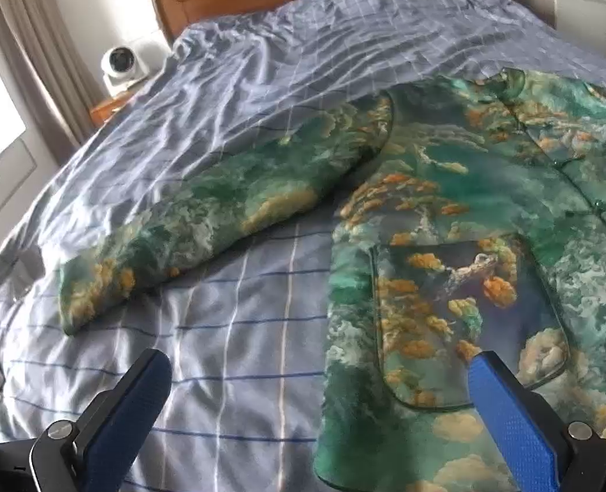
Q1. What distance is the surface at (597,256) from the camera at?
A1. The range from the camera to the surface at (597,256) is 21.3 cm.

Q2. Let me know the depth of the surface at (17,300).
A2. In this image, the depth of the surface at (17,300) is roughly 40.0 cm.

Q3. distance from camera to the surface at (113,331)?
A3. The surface at (113,331) appears at a camera distance of 30.8 cm.

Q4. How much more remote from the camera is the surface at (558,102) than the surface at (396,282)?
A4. Taking the surface at (396,282) as the reference, the surface at (558,102) is farther away by 15.2 cm.

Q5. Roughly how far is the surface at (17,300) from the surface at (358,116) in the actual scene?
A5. From the surface at (17,300) to the surface at (358,116) it is 55.8 cm.

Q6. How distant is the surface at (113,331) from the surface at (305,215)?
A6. The actual distance between the surface at (305,215) and the surface at (113,331) is close to 22.7 cm.

